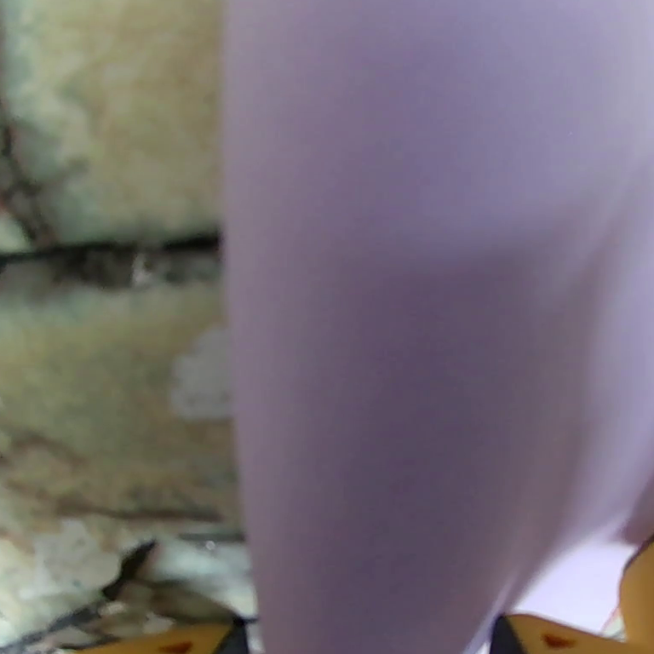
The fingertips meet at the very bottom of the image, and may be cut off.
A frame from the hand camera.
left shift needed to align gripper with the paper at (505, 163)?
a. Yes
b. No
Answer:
b. No
